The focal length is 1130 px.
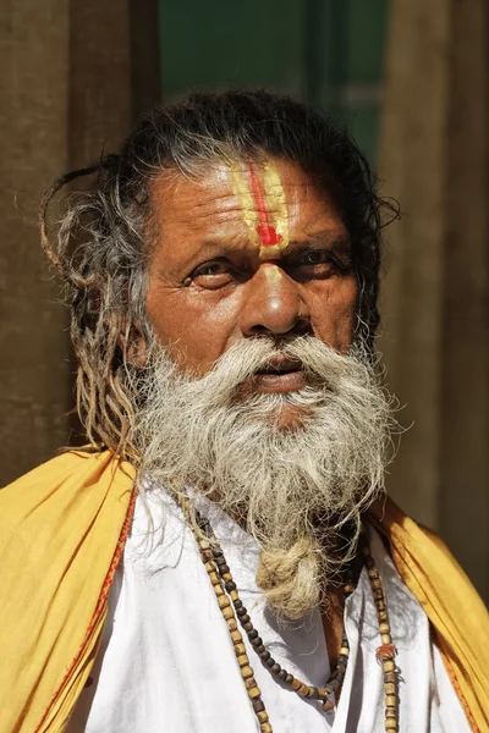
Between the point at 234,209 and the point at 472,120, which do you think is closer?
the point at 234,209

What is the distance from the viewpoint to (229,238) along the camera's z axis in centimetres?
225

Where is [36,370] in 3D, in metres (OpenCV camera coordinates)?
(-0.46, 0.01, 2.49)

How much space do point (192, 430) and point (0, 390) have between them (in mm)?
496

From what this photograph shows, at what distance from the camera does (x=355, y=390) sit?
230 cm

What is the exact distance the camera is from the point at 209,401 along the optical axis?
2.22m

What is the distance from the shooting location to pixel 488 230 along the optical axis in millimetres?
4184

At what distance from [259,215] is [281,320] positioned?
0.23m

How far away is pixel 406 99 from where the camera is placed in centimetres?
421

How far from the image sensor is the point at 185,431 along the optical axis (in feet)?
7.39

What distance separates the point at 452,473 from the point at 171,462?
87.6 inches

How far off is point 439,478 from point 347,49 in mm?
1943

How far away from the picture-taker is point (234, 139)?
92.4 inches

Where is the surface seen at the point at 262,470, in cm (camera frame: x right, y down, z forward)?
(3, 20, 219)

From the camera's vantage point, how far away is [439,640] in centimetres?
235

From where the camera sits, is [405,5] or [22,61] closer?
[22,61]

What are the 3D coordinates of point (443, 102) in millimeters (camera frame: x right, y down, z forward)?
(722, -962, 4098)

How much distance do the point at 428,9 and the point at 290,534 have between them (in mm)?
2518

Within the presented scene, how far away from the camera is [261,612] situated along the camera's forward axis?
219 centimetres

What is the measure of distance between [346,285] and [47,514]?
0.80 metres

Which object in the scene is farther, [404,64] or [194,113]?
[404,64]
